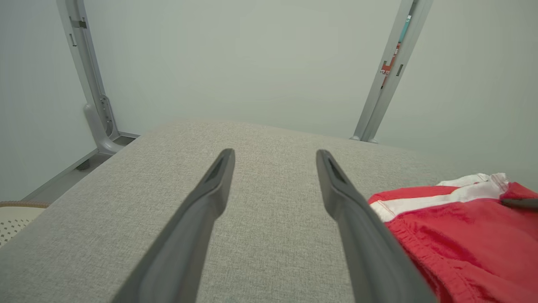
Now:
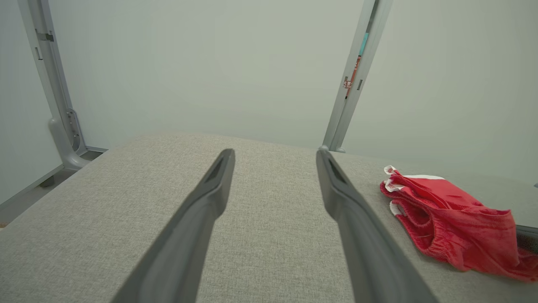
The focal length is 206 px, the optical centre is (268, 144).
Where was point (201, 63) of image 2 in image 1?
[229, 48]
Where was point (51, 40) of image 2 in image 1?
[84, 27]
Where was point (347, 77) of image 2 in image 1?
[386, 62]
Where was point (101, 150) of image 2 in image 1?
[134, 136]
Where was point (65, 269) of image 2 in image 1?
[102, 259]
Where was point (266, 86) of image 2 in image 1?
[297, 71]
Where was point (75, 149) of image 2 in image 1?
[109, 134]
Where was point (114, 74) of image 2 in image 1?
[144, 60]
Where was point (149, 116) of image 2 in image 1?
[178, 103]
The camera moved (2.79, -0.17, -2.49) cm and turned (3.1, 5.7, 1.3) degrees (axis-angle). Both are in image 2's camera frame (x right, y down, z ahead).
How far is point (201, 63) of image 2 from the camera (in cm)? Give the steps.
In image 1: (229, 48)
Lens distortion: small
Corrected for the turn = (229, 48) rotated by (-3.1, -5.7, -1.3) degrees = (206, 60)
Disparity in x = 206 - 201 = 5 px, too small to triangulate
Depth ≈ 68.6 cm
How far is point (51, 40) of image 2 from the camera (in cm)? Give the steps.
In image 1: (84, 27)
Lens distortion: too large to triangulate
Depth ≈ 64.9 cm
